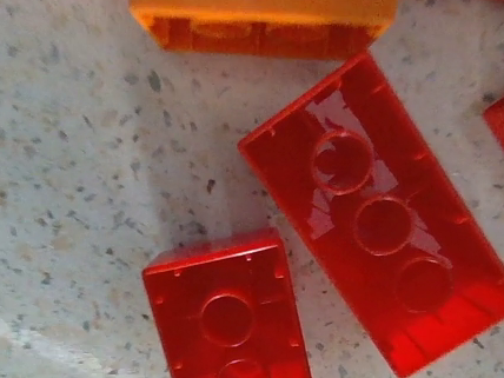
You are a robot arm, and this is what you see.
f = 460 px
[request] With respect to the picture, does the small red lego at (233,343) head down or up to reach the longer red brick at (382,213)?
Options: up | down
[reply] up
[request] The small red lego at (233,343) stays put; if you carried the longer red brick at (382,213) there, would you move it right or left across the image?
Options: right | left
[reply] left
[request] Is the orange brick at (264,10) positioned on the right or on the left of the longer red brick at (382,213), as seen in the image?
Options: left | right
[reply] left
